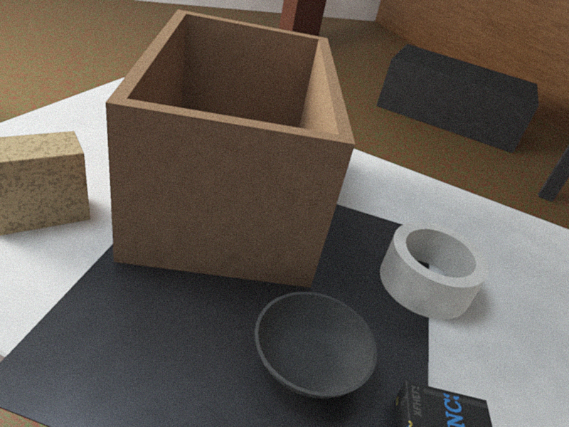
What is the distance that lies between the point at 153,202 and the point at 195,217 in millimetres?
39

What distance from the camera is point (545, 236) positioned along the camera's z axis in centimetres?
64.1

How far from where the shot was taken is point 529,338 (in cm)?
47.5

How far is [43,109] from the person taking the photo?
0.664m

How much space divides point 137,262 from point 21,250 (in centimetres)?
11.1

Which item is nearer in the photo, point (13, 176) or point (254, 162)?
point (254, 162)

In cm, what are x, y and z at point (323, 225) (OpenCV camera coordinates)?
(3.7, 1.2, 42.3)

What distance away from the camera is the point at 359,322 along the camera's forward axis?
1.337 ft

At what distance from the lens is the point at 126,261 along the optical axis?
0.450 meters

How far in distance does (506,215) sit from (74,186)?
579 millimetres

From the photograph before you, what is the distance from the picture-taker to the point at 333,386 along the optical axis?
0.375 meters

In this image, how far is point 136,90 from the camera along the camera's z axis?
388mm

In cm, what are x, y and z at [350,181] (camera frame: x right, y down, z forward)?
(9.6, -4.6, 66.1)

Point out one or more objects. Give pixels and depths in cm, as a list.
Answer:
- bowl (315, 344): 41.0 cm

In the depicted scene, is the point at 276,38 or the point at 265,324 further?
the point at 276,38

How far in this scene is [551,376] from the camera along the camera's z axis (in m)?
0.439

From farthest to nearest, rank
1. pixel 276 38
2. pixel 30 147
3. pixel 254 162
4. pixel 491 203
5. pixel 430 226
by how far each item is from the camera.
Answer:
pixel 491 203, pixel 276 38, pixel 430 226, pixel 30 147, pixel 254 162

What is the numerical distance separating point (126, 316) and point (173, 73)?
0.306 meters
